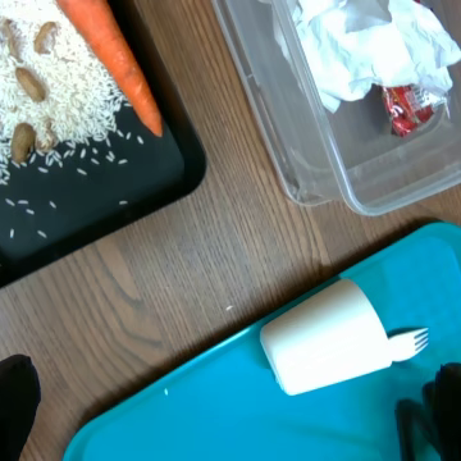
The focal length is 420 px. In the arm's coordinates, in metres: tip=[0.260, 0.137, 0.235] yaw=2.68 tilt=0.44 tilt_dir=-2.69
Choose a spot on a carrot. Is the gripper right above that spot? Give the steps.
Carrot: pixel (112, 46)
Spot straight below the gripper: (149, 241)
Gap right in the image ≈ -0.026 m
Gap up in the image ≈ 0.137 m
Image right, in the arm's axes = (cos(yaw), sin(yaw)) = (cos(2.68), sin(2.68)) = (-0.895, 0.445)
Image up, in the arm's axes = (-sin(yaw), cos(yaw)) = (-0.445, -0.895)
Move = gap right · image right + gap up · image up = -0.026 · (-0.895, 0.445) + 0.137 · (-0.445, -0.895) = (-0.038, -0.134) m
New position = tip + move = (0.260, 0.137) + (-0.038, -0.134) = (0.222, 0.003) m
Length of the move = √((-0.038)² + (-0.134)²) = 0.139 m
Lined up (within 0.02 m)? 0.139 ≥ 0.02, so no
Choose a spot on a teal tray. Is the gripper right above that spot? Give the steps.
Teal tray: pixel (214, 414)
Spot straight below the gripper: (149, 241)
Gap right in the image ≈ 0.053 m
Gap up in the image ≈ -0.154 m
Image right, in the arm's axes = (cos(yaw), sin(yaw)) = (cos(2.68), sin(2.68)) = (-0.895, 0.445)
Image up, in the arm's axes = (-sin(yaw), cos(yaw)) = (-0.445, -0.895)
Move = gap right · image right + gap up · image up = 0.053 · (-0.895, 0.445) + (-0.154) · (-0.445, -0.895) = (0.021, 0.161) m
New position = tip + move = (0.260, 0.137) + (0.021, 0.161) = (0.281, 0.298) m
Length of the move = √(0.021² + 0.161²) = 0.162 m
Lined up (within 0.02 m)? 0.162 ≥ 0.02, so no
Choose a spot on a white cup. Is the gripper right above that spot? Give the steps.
White cup: pixel (325, 343)
Spot straight below the gripper: (149, 241)
Gap right in the image ≈ 0.127 m
Gap up in the image ≈ -0.076 m
Image right, in the arm's axes = (cos(yaw), sin(yaw)) = (cos(2.68), sin(2.68)) = (-0.895, 0.445)
Image up, in the arm's axes = (-sin(yaw), cos(yaw)) = (-0.445, -0.895)
Move = gap right · image right + gap up · image up = 0.127 · (-0.895, 0.445) + (-0.076) · (-0.445, -0.895) = (-0.080, 0.125) m
New position = tip + move = (0.260, 0.137) + (-0.080, 0.125) = (0.180, 0.262) m
Length of the move = √((-0.080)² + 0.125²) = 0.148 m
Lined up (within 0.02 m)? 0.148 ≥ 0.02, so no
